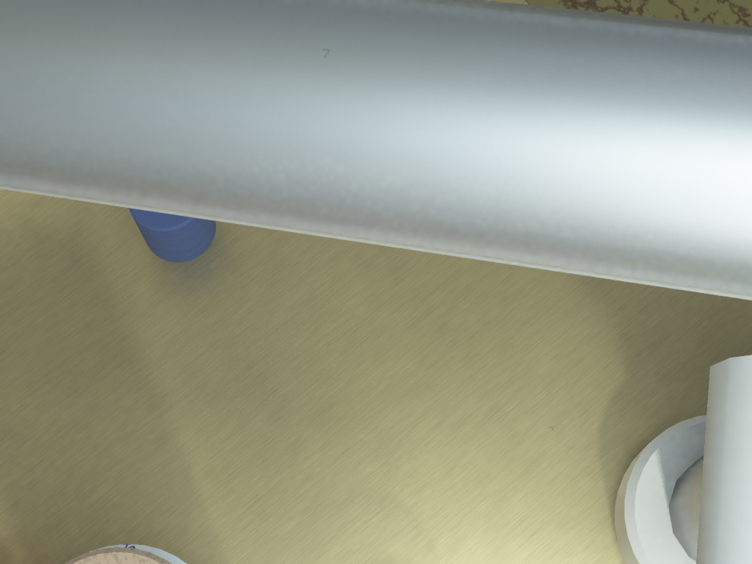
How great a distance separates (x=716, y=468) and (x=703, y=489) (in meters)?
0.012

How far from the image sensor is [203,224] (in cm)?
64.4

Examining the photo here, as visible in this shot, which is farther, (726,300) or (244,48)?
(726,300)

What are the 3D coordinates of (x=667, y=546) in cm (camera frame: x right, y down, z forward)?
(13.4, 12.1, 59.2)

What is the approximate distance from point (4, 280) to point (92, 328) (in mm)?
54

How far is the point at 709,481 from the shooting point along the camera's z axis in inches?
19.33

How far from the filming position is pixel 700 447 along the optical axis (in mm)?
606

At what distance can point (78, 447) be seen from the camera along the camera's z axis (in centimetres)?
64.3

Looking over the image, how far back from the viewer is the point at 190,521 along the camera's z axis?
63.1cm

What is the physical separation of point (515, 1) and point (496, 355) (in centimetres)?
20.4

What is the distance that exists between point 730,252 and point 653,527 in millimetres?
368

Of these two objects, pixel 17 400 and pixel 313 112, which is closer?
pixel 313 112

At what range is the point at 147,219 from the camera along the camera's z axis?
626 millimetres

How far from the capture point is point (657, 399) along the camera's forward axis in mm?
649

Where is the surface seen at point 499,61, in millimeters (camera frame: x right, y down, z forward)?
(25, -44, 258)

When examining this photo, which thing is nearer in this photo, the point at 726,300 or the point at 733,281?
the point at 733,281

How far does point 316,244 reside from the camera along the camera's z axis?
0.675 m

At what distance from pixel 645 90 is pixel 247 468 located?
1.398 feet

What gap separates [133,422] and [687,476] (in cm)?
27.0

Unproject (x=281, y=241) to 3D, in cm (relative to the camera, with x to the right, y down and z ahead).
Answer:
(-4.9, -2.1, 67.5)

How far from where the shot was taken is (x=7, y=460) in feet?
2.103
